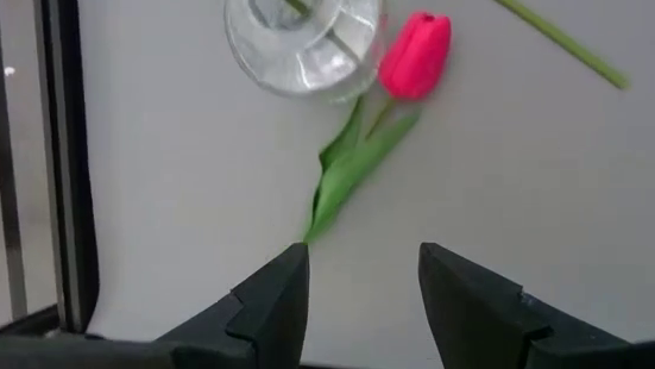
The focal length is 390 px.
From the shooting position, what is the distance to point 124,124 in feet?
0.883

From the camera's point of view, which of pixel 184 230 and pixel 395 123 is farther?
pixel 184 230

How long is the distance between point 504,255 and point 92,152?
284 mm

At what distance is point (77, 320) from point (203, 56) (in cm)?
21.2

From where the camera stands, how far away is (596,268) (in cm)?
20.8

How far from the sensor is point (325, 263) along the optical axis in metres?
0.240

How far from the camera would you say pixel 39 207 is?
1373 mm

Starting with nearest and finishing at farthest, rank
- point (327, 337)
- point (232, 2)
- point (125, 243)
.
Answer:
point (232, 2) → point (327, 337) → point (125, 243)

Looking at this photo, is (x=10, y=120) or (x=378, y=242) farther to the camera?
(x=10, y=120)

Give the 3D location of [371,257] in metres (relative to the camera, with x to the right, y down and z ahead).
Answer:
(0.027, 0.045, 0.234)

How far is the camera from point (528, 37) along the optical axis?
21.1 cm

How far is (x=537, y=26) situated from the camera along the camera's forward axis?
209 millimetres

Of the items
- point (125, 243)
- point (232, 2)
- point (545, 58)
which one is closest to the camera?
point (232, 2)

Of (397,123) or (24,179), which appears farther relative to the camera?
(24,179)

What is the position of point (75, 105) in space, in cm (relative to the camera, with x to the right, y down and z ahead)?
(-17.6, -5.5, 27.1)

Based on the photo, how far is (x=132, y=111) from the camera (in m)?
0.267

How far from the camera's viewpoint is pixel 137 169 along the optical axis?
27.1 cm

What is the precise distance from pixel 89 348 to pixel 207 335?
0.079ft

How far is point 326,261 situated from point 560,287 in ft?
0.445

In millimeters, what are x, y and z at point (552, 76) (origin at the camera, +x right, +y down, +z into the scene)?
(123, -59, 209)

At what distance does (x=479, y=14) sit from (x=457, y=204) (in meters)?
0.107

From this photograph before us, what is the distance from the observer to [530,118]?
0.212 meters

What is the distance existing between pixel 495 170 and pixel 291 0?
142 mm
